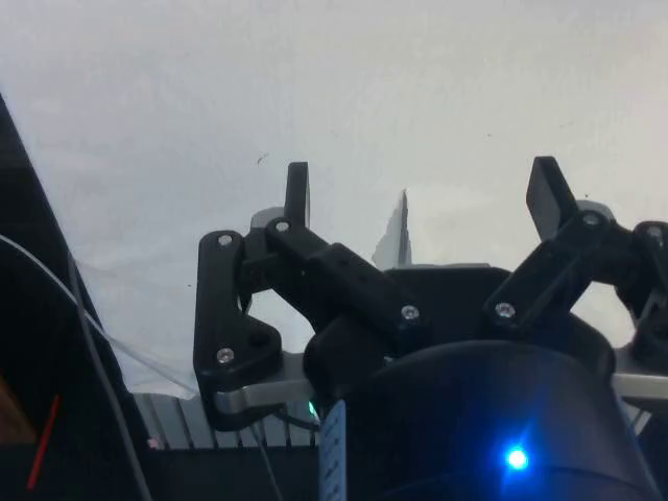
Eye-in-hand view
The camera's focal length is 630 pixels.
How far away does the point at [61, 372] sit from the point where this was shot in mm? 1710 millimetres.
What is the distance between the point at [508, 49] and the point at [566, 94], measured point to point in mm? 77 millimetres.
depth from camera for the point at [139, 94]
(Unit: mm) 591 millimetres.
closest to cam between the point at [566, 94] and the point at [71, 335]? The point at [566, 94].
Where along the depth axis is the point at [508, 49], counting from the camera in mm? 560 millimetres.
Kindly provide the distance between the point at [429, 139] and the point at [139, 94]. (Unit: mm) 279 millimetres.
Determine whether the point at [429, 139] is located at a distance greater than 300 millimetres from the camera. Yes.
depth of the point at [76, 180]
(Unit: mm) 663 millimetres.
